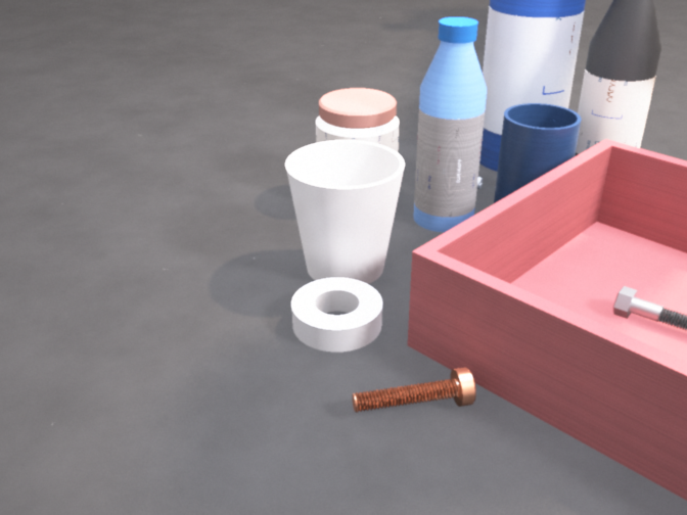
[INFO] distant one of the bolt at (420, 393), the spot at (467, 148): The spot at (467, 148).
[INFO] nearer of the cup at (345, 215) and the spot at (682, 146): The cup at (345, 215).
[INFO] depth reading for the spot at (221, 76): 1022 mm.
